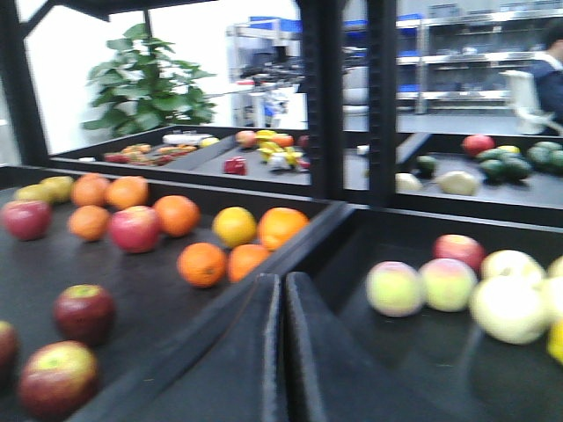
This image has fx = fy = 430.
The nearer to the camera, of the point at x=516, y=322 and the point at x=474, y=227, is the point at x=516, y=322.
The camera's distance to the point at x=179, y=178 comes out to 123.1 centimetres.
Measured from the camera, the point at x=517, y=301 is 53.8 centimetres away.
From where the picture was taken, the point at x=191, y=174 is about 121.1 centimetres away.
The camera sees the point at x=543, y=279 at a depth of 62.4 centimetres.
The vector from the point at x=543, y=279 to the point at x=474, y=227 has a length of 16.9 centimetres.
